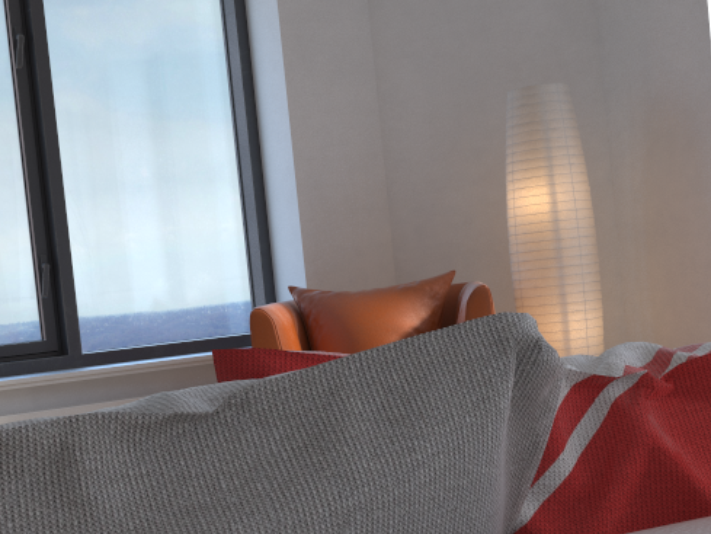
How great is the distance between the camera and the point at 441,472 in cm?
63

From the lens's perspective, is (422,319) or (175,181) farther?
(175,181)

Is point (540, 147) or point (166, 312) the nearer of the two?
point (540, 147)

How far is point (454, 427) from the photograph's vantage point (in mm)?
633

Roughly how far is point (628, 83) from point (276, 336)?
1919 mm

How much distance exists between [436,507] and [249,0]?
5.51 m

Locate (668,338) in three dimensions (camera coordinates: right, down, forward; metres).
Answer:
(1.28, 0.30, 5.36)

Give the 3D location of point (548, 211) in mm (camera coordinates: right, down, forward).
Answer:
(758, -214, 5147)

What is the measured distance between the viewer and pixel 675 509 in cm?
77

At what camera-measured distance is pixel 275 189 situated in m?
5.88

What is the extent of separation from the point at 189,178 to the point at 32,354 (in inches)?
43.1

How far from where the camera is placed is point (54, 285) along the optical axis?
560 centimetres

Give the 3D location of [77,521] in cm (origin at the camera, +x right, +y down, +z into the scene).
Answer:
(-12, 11, 57)

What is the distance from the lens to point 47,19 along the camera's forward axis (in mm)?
5681

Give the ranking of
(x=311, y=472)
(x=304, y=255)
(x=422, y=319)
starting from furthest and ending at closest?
1. (x=304, y=255)
2. (x=422, y=319)
3. (x=311, y=472)

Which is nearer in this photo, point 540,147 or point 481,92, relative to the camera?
point 540,147

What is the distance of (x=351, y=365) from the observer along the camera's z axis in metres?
0.64

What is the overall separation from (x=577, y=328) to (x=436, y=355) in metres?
4.58

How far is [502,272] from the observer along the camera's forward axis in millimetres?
5741

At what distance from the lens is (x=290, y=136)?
5691mm

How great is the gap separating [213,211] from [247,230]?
19cm

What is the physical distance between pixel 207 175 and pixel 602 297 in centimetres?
187

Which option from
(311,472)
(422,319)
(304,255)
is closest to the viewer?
(311,472)
